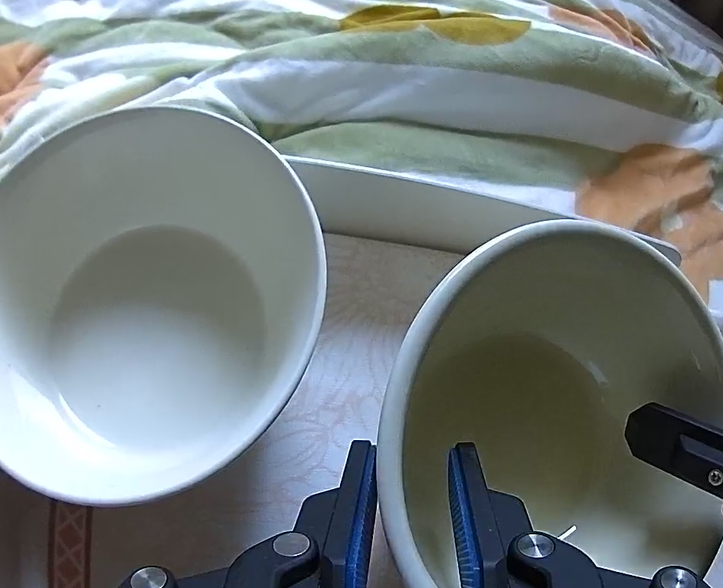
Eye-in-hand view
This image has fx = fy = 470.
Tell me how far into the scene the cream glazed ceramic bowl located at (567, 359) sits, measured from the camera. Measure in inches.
5.8
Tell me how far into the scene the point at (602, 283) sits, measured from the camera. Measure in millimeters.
128
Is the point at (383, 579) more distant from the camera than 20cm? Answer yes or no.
No
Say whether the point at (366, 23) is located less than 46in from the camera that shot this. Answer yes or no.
Yes
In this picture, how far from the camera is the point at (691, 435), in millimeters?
109
